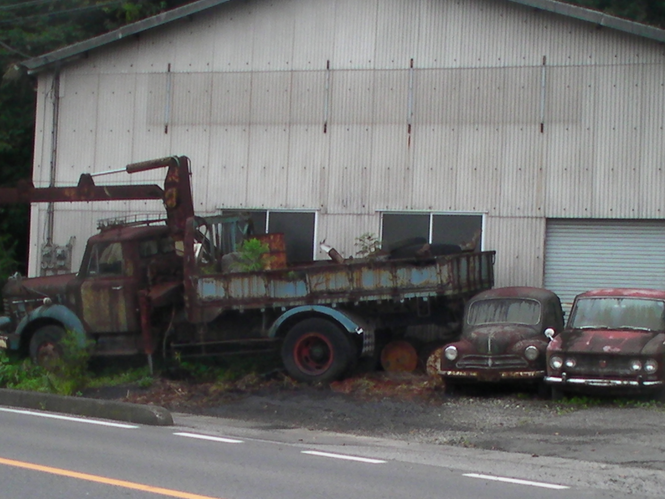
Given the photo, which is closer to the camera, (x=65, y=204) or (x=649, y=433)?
(x=649, y=433)

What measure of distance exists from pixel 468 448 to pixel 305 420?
3.04 m

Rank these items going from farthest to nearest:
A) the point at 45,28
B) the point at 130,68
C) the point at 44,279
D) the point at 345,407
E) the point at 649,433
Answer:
the point at 45,28 > the point at 130,68 > the point at 44,279 > the point at 345,407 > the point at 649,433

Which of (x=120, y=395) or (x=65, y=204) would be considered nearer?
(x=120, y=395)

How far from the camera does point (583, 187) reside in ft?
59.9

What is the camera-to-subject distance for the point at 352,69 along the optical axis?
65.0 feet

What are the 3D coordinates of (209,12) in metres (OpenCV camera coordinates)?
(-2.72, -5.26, 20.73)

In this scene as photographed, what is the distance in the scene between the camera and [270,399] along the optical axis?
1460 centimetres

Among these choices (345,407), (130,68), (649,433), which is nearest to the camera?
(649,433)

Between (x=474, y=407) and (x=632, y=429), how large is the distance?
255 centimetres

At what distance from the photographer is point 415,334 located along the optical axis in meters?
17.2

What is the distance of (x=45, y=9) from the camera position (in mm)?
27163

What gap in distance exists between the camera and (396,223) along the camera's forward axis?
19405 mm

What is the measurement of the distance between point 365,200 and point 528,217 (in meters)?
3.40

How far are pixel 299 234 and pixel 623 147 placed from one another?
6838 millimetres

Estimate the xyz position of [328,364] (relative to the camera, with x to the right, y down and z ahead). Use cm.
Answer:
(-7, 193, 1557)

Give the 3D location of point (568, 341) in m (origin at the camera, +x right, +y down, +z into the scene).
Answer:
(3.44, 1.34, 13.59)

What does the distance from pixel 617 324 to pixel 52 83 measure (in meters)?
14.3

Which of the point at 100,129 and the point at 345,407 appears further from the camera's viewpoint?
the point at 100,129

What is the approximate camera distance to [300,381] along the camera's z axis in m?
15.7

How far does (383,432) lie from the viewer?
12.1 m

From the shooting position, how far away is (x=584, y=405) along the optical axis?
13261 millimetres

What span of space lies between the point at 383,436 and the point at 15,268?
15214 mm
